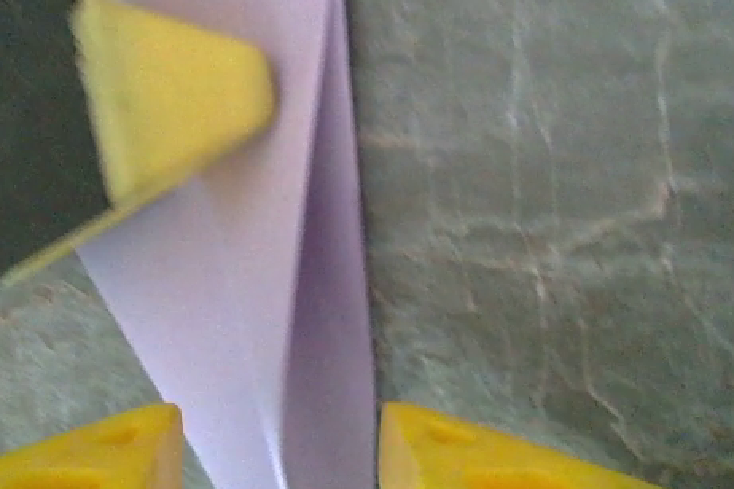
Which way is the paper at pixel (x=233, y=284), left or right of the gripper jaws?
That's left.
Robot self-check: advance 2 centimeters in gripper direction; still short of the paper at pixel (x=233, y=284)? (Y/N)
Y
